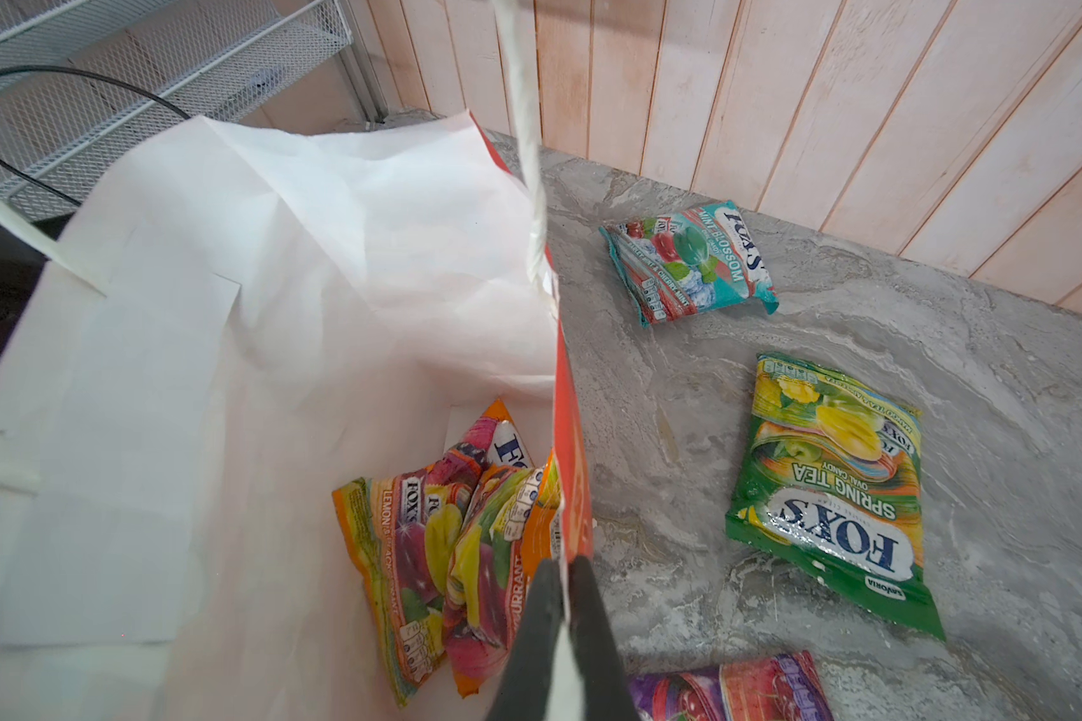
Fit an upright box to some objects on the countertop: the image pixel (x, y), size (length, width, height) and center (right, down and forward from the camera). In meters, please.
1. green candy bag: [828, 485], [0.153, 0.137, 0.036], [0.223, 0.080, 0.319] m
2. teal candy bag: [696, 260], [0.141, 0.110, 0.039], [0.145, -0.089, 0.418] m

